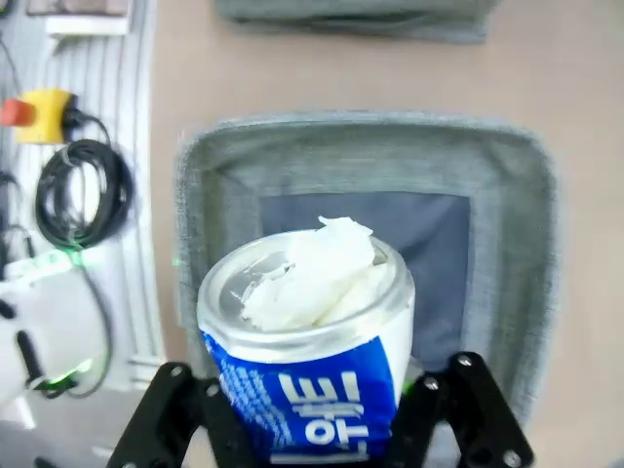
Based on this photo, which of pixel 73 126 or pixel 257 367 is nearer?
pixel 257 367

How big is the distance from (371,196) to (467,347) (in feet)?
0.483

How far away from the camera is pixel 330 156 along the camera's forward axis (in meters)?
0.243

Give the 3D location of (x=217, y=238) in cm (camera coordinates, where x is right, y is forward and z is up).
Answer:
(-6.8, 24.7, 0.2)

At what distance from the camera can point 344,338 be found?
80mm

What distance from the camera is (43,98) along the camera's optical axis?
0.344m

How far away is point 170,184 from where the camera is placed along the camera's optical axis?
0.268m

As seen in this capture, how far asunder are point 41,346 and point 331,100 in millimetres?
430

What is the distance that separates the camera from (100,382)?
45.8 centimetres

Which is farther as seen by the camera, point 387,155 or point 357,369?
point 387,155

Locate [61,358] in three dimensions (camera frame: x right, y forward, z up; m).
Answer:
(-0.336, 0.367, -0.157)

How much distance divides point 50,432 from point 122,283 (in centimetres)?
49.7

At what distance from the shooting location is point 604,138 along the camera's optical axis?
0.240 metres

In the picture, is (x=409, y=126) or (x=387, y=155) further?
(x=387, y=155)

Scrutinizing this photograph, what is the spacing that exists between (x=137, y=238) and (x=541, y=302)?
0.438 meters

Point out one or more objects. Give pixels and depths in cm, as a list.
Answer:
- blue can (309, 366): 8.1 cm

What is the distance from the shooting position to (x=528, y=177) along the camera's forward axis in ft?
0.639

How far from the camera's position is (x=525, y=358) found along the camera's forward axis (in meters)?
0.202
